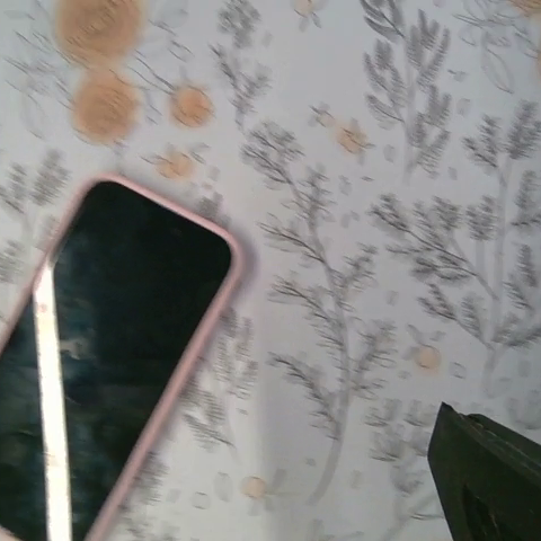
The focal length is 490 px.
To be in line with the pale pink phone case @ [163, 410], the fingertips should slide 2.4 cm to the left.
The axial distance from the jaws to the pale pink phone case @ [163, 410] is 8.6 cm.
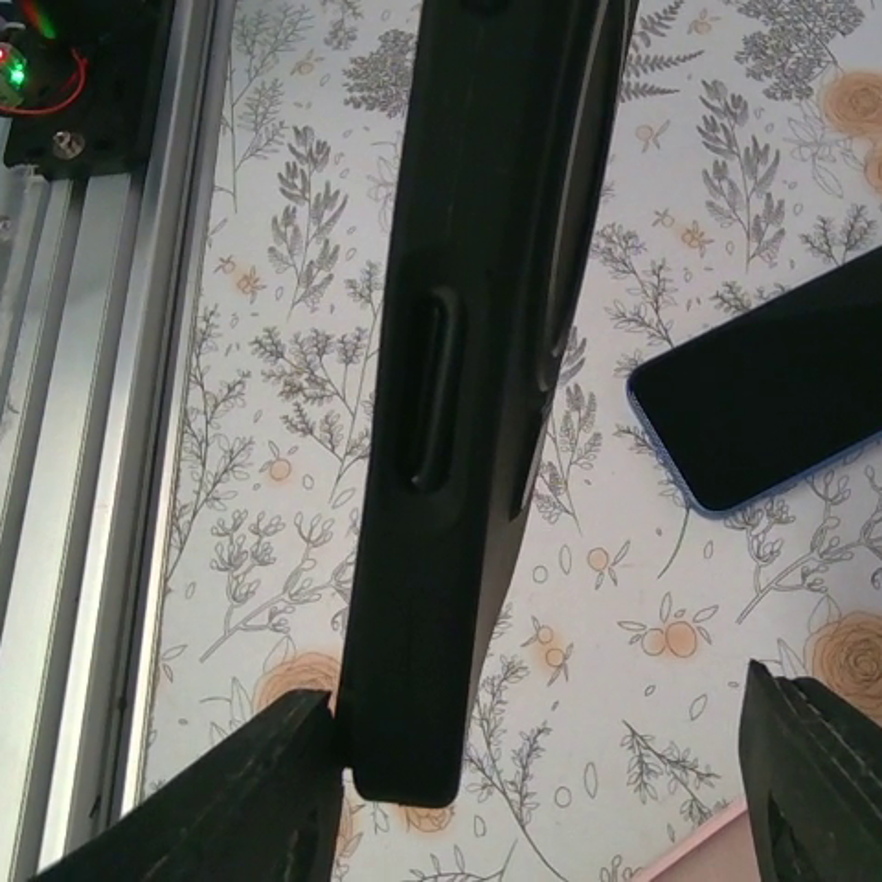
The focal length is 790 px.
To be in line with the phone @ [877, 340], the fingertips should slide 12.7 cm to the right.
The axial distance from the jaws to the phone @ [877, 340] is 23.8 cm.
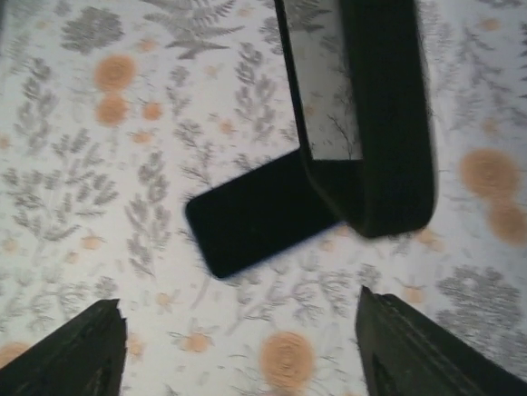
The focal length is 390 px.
To be in line with the dark phone @ [264, 210], the fingertips should slide 1.1 cm to the right.
The axial distance from the jaws to the dark phone @ [264, 210] is 20.1 cm.
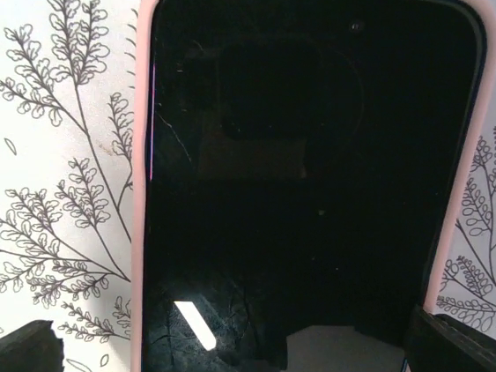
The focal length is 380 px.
To be in line with the peach soft-plastic case @ [490, 64], the fingertips should slide 5.7 cm to the right.
The axial distance from the jaws to the phone @ [314, 93] is 2.0 cm.
